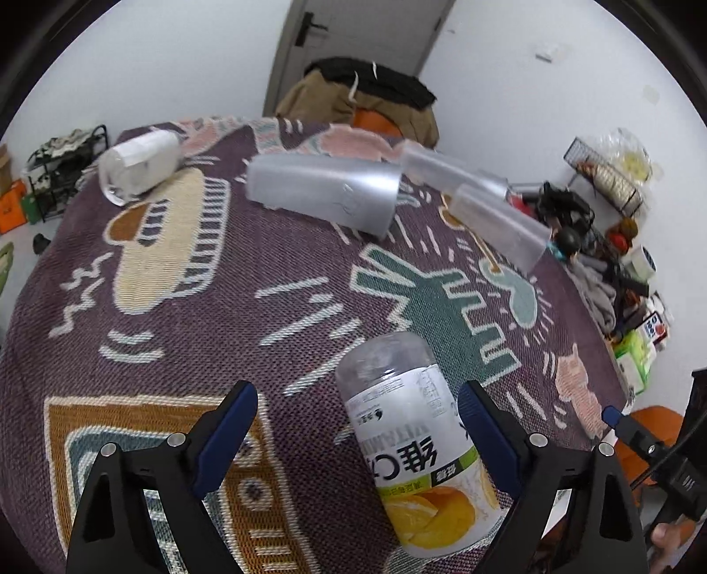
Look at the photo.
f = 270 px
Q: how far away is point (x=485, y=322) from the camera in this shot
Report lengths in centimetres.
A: 26.8
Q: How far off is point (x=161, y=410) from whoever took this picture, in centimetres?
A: 13.0
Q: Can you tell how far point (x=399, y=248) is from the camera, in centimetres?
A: 29.3
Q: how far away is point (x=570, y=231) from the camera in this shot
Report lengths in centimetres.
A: 40.4
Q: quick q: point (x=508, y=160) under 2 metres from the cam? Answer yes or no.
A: Yes
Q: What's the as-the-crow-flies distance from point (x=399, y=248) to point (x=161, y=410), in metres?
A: 0.269
